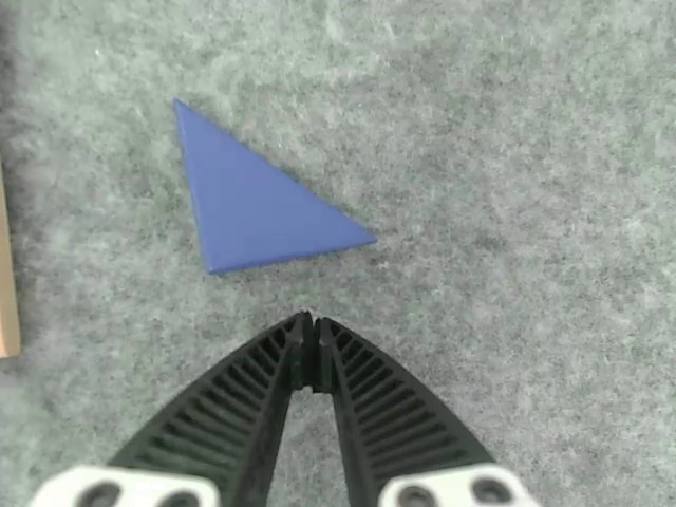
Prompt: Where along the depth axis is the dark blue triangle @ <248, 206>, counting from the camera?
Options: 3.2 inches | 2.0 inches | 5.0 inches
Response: 5.0 inches

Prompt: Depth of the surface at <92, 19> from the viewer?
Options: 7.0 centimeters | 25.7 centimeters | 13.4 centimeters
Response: 13.4 centimeters

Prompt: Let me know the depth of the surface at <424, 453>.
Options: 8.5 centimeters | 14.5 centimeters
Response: 8.5 centimeters

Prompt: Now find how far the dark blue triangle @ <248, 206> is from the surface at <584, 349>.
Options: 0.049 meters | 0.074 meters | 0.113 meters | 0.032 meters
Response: 0.113 meters

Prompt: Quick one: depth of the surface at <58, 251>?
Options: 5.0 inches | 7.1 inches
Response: 5.0 inches

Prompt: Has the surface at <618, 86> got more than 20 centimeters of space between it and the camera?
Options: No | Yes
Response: No

